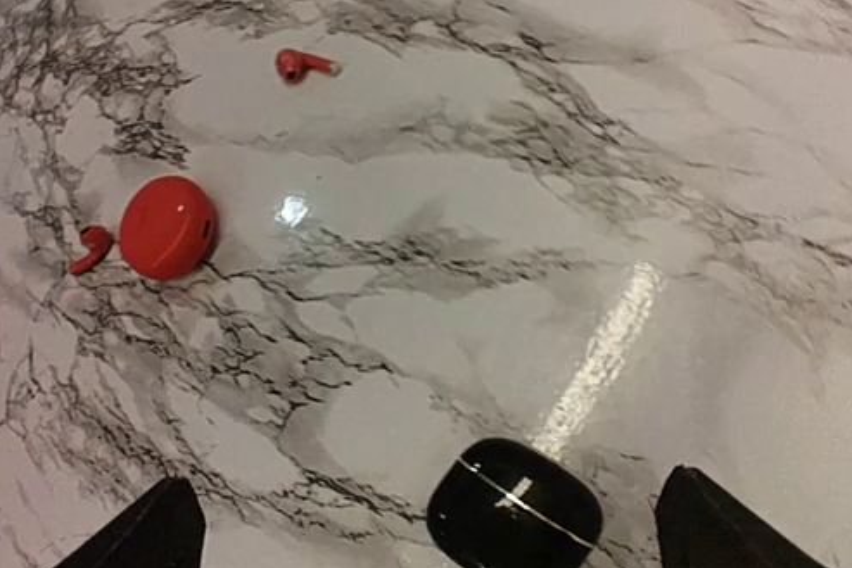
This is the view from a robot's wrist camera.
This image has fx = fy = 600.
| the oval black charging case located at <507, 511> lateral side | right |
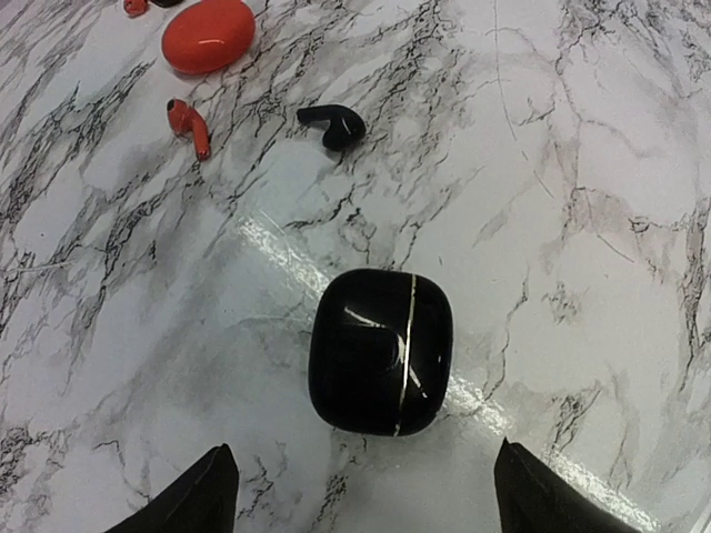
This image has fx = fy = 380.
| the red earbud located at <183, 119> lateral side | left |
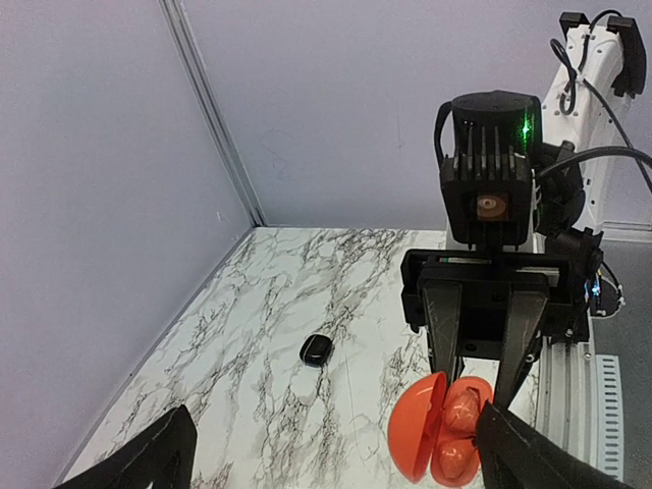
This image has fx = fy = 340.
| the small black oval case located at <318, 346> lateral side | left |
